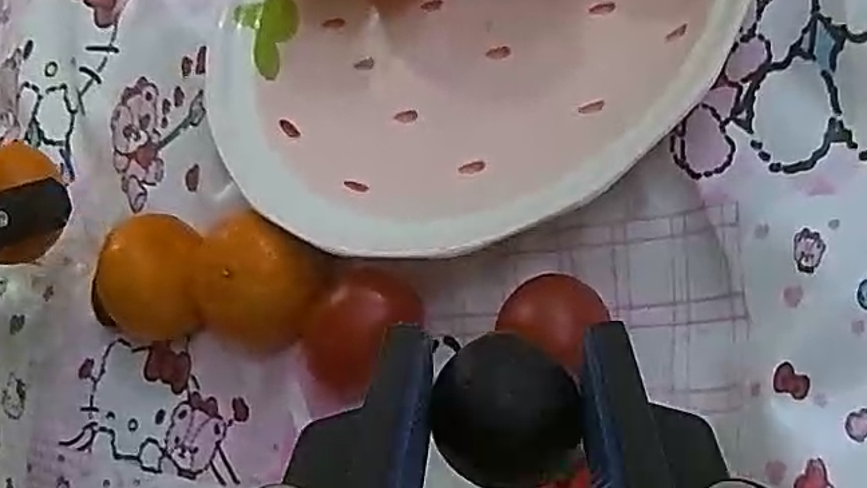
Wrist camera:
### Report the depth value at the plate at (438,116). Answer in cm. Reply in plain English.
The plate at (438,116) appears at a camera distance of 26.7 cm.

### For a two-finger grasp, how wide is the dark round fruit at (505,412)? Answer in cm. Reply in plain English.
The real width of the dark round fruit at (505,412) is roughly 2.3 cm.

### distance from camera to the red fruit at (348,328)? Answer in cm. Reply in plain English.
The estimated depth of the red fruit at (348,328) from the camera is 22.3 cm.

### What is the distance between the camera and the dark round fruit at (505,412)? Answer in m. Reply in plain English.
The dark round fruit at (505,412) is at a depth of 0.108 m.

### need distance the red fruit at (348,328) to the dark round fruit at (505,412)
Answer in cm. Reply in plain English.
The 3D distance between the red fruit at (348,328) and the dark round fruit at (505,412) comes to 12.4 cm.

